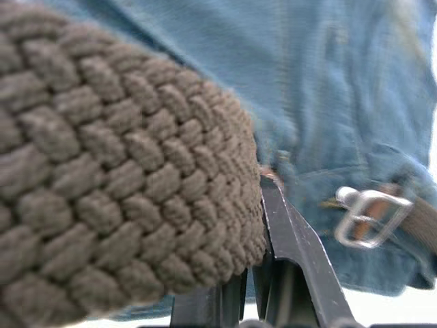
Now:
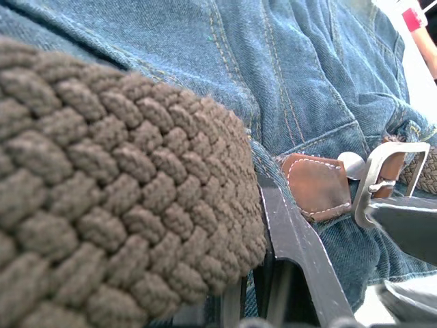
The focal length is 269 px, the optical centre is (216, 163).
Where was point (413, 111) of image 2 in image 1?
[411, 167]
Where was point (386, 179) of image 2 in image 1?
[365, 215]
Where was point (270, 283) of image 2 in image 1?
on the gripper
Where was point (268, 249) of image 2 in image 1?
on the gripper
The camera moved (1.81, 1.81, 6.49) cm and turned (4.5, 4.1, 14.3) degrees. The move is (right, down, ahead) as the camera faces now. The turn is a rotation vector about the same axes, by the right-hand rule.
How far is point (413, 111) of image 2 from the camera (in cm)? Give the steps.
In image 1: (411, 167)
Lens distortion: too large to triangulate
Depth by eye ≈ 18.6 cm
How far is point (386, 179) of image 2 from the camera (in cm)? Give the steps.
In image 1: (365, 215)
Lens distortion: small
Corrected for the turn = (365, 215) rotated by (-4.5, -4.1, -14.3) degrees = (353, 199)
Shift in x = 353 - 386 = -33 px
Pixels from centre = 353 - 216 = 137 px
Depth = (focal length · move right - pixels from centre · move ahead) / shift = (269 · 1.81 - 137 · 6.49) / (-33) = (486.89 - 889.13) / (-33) = -402.24 / (-33) = 12.2 cm
